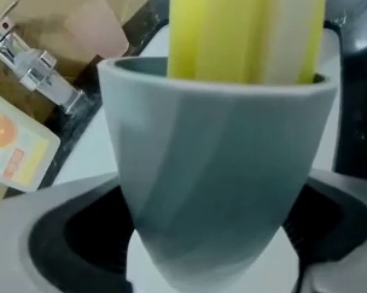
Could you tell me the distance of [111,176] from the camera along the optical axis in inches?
4.03

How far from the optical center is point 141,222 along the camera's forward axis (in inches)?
3.88

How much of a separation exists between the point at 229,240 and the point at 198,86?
0.249 feet

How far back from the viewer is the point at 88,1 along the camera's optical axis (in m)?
0.244

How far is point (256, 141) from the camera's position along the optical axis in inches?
1.93

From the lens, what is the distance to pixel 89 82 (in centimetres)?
30.0

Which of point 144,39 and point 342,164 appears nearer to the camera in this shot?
point 342,164

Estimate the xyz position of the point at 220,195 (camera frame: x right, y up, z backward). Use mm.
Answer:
(12, -17, -64)

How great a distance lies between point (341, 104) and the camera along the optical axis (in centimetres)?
13.5

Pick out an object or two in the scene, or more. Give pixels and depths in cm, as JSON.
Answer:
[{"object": "cup", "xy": [197, 164], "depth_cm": 5.6}]

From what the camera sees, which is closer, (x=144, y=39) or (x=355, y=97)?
(x=355, y=97)

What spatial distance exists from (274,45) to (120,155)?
71 millimetres

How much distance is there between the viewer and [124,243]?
0.115 meters

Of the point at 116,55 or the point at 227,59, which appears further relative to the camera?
the point at 116,55

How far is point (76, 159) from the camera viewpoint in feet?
0.869

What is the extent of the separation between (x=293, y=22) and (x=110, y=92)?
0.066 m

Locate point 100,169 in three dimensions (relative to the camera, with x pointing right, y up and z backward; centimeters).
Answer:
(-10.7, -3.4, -23.9)

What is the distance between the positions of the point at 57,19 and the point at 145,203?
33.8 cm
